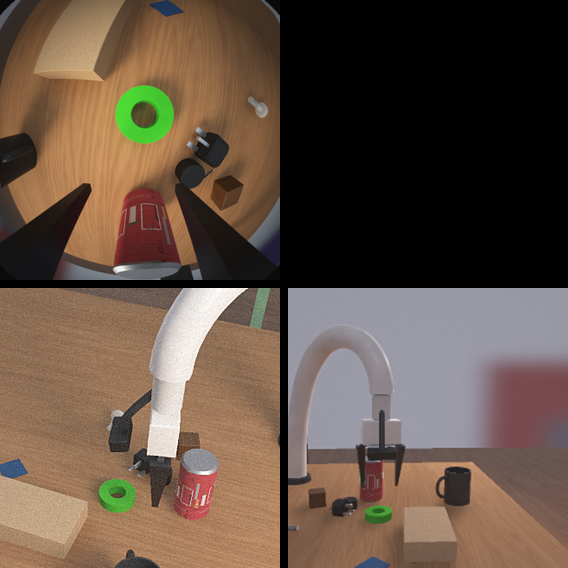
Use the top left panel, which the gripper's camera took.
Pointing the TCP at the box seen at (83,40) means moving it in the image up.
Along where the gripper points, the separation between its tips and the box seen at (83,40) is 0.6 in.
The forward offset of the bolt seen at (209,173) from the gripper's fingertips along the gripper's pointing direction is 2.3 in.
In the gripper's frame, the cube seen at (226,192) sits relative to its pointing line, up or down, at 1.5 in down.
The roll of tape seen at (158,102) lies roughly 3.8 in from the fingertips.
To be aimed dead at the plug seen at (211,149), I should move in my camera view up.
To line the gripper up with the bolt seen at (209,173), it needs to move 4.8 in right.
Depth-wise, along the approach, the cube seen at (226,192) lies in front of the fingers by 0.8 in.
